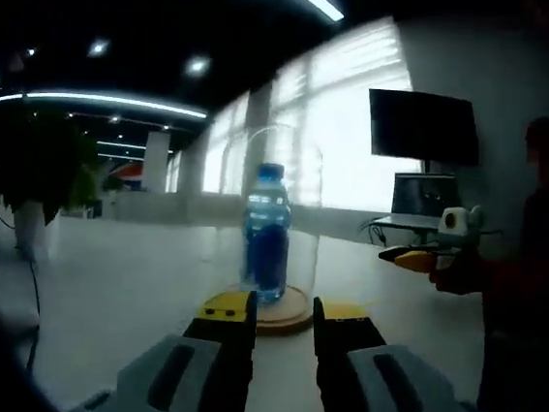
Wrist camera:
* **range to point <427, 214> (centimeters):** 81
* **straight-line distance point <427, 214> to point <139, 322> (centimeters):** 113
* **point <302, 369> → point <168, 250> length (centimeters):** 53
* **point <139, 322> distance to camera (centimeters):** 19
* **point <168, 250> distance to camera (centimeters):** 55
